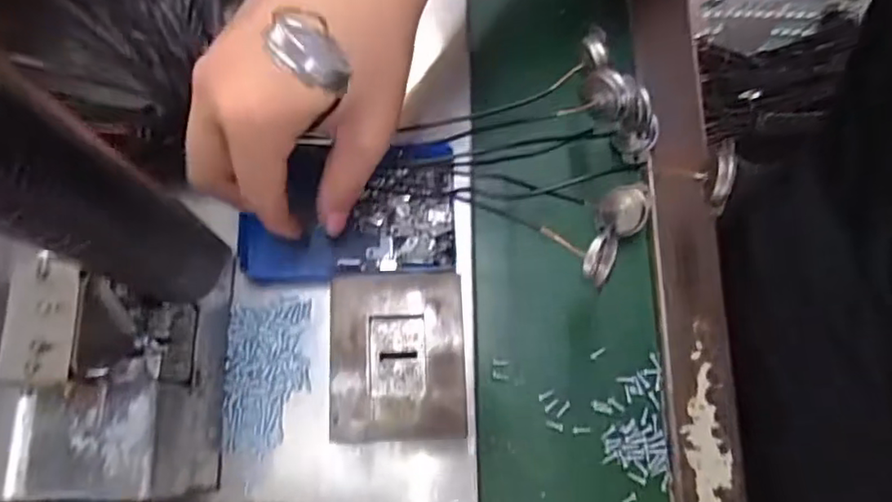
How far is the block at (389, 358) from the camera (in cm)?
30.5
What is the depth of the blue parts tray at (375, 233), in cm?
32.1
